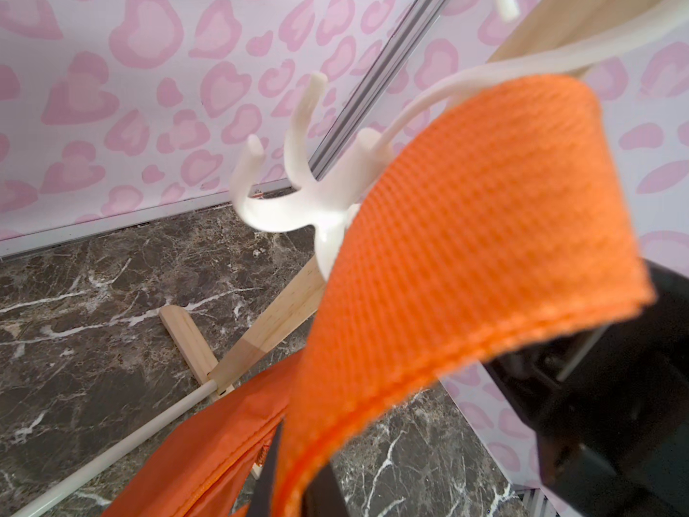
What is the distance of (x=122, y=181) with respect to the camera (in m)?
0.398

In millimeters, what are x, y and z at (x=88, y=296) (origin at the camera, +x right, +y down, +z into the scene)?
(-310, 43, 352)

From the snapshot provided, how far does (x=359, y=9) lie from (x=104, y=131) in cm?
36.8

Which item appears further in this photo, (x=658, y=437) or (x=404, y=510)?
(x=404, y=510)

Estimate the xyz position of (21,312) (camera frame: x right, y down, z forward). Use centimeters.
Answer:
(-35.2, 5.5, 30.5)

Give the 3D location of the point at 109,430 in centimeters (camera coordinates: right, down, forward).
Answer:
(-24.7, 16.9, 30.9)

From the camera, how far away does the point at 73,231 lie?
0.377 m

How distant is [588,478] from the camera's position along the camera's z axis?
106mm

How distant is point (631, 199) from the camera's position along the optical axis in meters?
0.489

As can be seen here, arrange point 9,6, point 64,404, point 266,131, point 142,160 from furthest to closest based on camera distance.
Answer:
point 266,131 > point 142,160 > point 64,404 > point 9,6

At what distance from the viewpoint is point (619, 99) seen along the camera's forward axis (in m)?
0.465

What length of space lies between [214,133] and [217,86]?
75mm

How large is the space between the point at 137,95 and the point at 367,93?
408mm

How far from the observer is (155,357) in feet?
1.208

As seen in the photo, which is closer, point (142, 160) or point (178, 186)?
point (142, 160)

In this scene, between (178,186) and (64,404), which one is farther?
(178,186)

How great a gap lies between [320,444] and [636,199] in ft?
1.892

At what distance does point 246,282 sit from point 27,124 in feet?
1.030

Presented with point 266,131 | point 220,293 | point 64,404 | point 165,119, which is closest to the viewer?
point 64,404

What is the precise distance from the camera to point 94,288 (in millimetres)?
360

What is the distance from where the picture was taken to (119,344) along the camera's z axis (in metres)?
0.351

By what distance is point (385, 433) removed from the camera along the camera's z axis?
0.520 m

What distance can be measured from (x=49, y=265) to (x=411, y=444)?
1.854 feet
